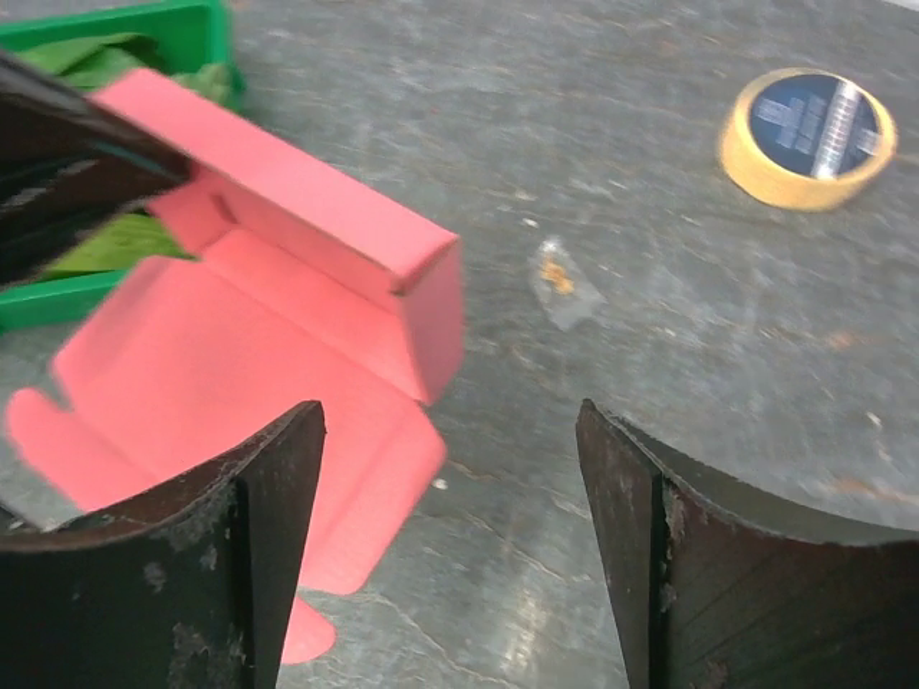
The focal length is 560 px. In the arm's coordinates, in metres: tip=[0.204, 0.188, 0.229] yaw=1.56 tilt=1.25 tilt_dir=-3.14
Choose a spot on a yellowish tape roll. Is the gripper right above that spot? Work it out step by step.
Yellowish tape roll: at (806, 139)
Going straight down, the gripper lands at: (466, 499)
Offset right in the picture ≈ 0.247 m
Offset up in the picture ≈ 0.240 m
Picture right, in the arm's axes = (cos(yaw), sin(yaw)) = (cos(1.56), sin(1.56)) = (0.011, 1.000)
Picture up, in the arm's axes = (-sin(yaw), cos(yaw)) = (-1.000, 0.011)
Move = offset right · picture right + offset up · picture up = 0.247 · (0.011, 1.000) + 0.240 · (-1.000, 0.011) = (-0.237, 0.250) m
New position = tip + move = (0.204, 0.188) + (-0.237, 0.250) = (-0.033, 0.438) m
Distance to move = √((-0.237)² + 0.250²) = 0.344 m
Lined up (within 0.02 m)? 0.344 ≥ 0.02, so no
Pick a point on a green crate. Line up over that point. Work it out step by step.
Green crate: at (193, 29)
Going straight down, the gripper lands at: (466, 499)
Offset right in the picture ≈ -0.211 m
Offset up in the picture ≈ 0.359 m
Picture right, in the arm's axes = (cos(yaw), sin(yaw)) = (cos(1.56), sin(1.56)) = (0.011, 1.000)
Picture up, in the arm's axes = (-sin(yaw), cos(yaw)) = (-1.000, 0.011)
Move = offset right · picture right + offset up · picture up = -0.211 · (0.011, 1.000) + 0.359 · (-1.000, 0.011) = (-0.361, -0.207) m
New position = tip + move = (0.204, 0.188) + (-0.361, -0.207) = (-0.157, -0.019) m
Distance to move = √((-0.361)² + (-0.207)²) = 0.416 m
Lined up before moving (within 0.02 m)? 0.416 ≥ 0.02, so no
